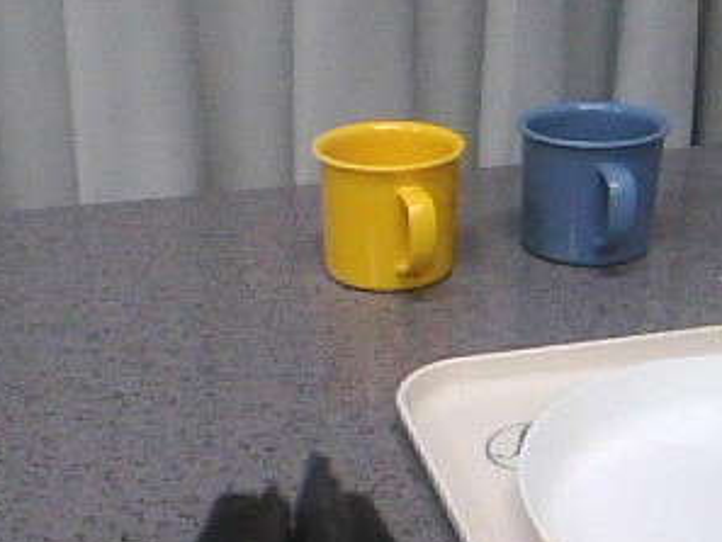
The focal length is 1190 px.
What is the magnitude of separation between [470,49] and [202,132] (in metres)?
0.176

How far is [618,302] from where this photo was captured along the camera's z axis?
57.6cm

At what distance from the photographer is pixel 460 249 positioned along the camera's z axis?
64.5 centimetres

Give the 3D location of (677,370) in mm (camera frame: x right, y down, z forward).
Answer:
(123, 39, 472)

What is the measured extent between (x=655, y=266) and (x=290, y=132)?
0.814 ft

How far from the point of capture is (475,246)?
2.126 ft

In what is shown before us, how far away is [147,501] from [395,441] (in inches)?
3.92

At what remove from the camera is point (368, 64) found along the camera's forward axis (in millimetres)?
742

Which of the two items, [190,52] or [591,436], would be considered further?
[190,52]

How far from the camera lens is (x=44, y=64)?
707mm

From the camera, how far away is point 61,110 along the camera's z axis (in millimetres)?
718

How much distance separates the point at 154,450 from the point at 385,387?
0.104 meters

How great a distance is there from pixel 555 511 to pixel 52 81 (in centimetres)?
44.0

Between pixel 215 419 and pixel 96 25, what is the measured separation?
12.12 inches

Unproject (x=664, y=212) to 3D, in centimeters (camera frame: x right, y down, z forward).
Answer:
(17.2, -3.3, 68.8)

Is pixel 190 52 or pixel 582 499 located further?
pixel 190 52

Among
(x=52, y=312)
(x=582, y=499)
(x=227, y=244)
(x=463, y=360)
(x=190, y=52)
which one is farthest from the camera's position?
(x=190, y=52)

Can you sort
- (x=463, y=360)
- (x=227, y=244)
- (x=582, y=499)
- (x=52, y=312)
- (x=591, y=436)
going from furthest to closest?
(x=227, y=244) → (x=52, y=312) → (x=463, y=360) → (x=591, y=436) → (x=582, y=499)

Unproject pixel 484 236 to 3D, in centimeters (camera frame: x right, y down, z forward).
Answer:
(6.8, -1.9, 65.9)

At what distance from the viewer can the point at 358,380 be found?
508 millimetres

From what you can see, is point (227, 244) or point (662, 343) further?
point (227, 244)

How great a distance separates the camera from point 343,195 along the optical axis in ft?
1.912

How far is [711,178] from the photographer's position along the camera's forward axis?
739 mm
